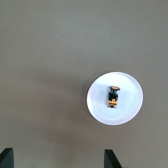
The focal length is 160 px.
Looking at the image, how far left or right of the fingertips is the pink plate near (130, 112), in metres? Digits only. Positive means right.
0.223

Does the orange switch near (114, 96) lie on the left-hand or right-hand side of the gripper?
right

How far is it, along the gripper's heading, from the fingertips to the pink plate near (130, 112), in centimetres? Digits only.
37.2

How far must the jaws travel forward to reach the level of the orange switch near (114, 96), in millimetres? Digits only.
333

